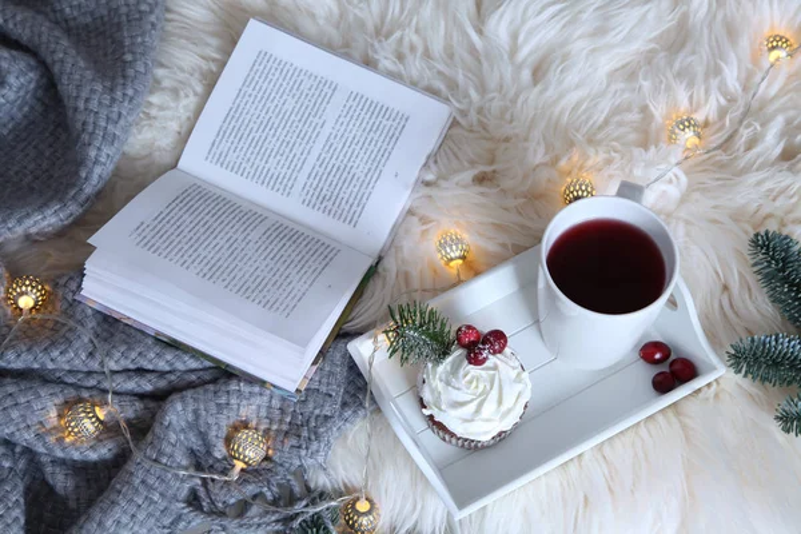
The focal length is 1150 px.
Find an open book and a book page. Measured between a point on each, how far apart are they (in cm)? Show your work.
Open book: pixel (270, 207), depth ≈ 86.5 cm
Book page: pixel (236, 255), depth ≈ 82.8 cm
Difference across the image ≈ 4.1 cm
Depth difference = 86.5 − 82.8 = 3.7 cm
Distance = √(difference across the image² + depth difference²) = √(4.1² + 3.7²) = 5.5 cm
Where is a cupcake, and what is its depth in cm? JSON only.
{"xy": [462, 378], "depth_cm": 73.4}
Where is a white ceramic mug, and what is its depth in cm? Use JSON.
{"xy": [589, 325], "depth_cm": 71.1}
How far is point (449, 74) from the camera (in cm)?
88.5
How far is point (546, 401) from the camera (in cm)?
76.8
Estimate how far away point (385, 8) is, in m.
0.897
